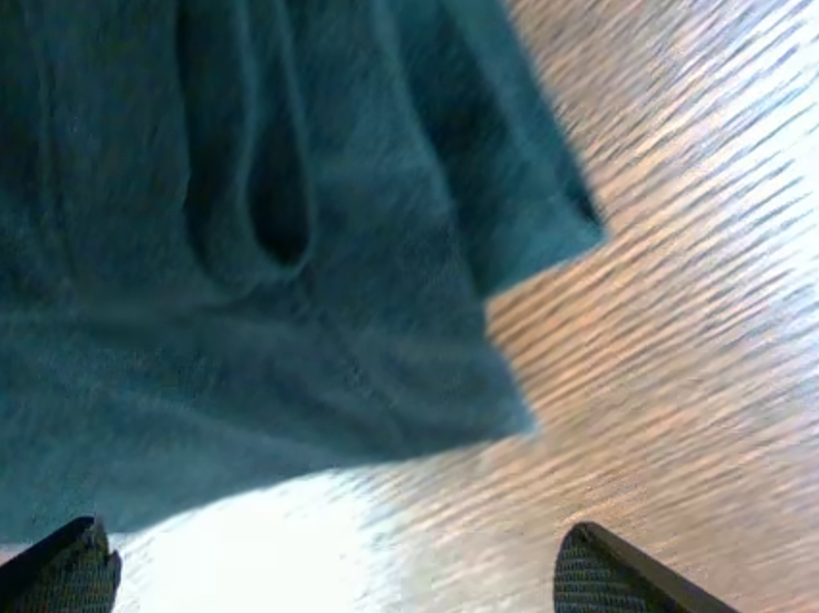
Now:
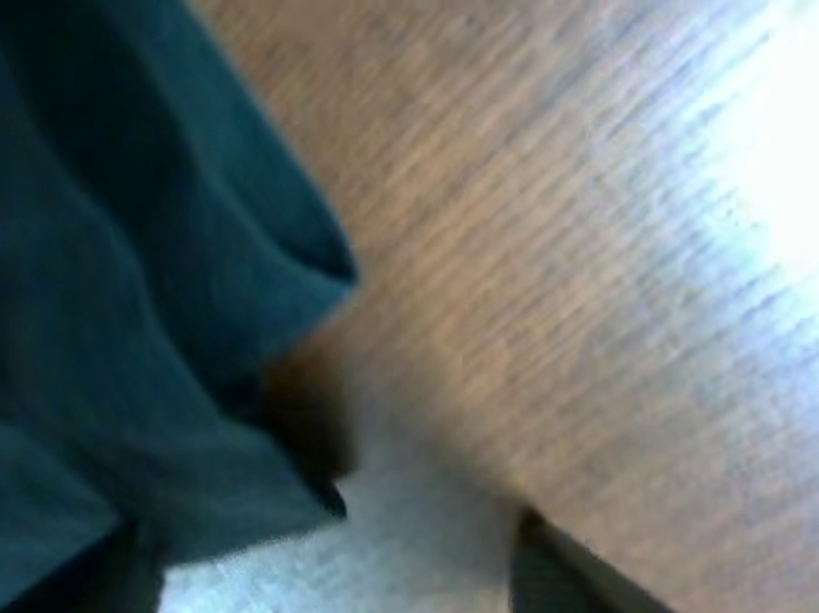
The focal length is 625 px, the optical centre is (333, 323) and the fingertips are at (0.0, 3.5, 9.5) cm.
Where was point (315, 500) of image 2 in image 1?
[513, 413]
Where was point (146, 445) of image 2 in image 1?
[411, 356]
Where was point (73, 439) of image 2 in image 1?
[349, 348]
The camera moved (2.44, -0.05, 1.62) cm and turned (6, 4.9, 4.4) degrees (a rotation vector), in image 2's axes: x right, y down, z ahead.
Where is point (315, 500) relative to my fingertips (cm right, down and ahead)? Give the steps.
Match in image 1: (513, 413)
Lens distortion: small
Corrected for the turn = (513, 413) rotated by (-6, -4.9, -4.4) degrees = (468, 466)
Shift in x = 468 - 315 = 153 px
Pixels from centre = 468 - 333 = 135 px
Depth = (focal length * move right - pixels from centre * move ahead) / shift = (625 * 2.44 - 135 * 1.62) / 153 = (1525 - 218.7) / 153 = 1306.3 / 153 = 8.5 cm
Right of the camera = (x - centre x) * depth / focal length = (315 - 333) * 8.5 / 625 = -0.2 cm
Down from the camera = (y - centre y) * depth / focal length = (500 - 323) * 8.5 / 625 = 2.4 cm
From the fingertips = (right, down, depth) - fingertips = (-0.2, 2.4, 8.5) - (0.0, 3.5, 9.5) = (-0.2, -1.1, -1.0) cm
Is that point where the fingertips would close? maybe
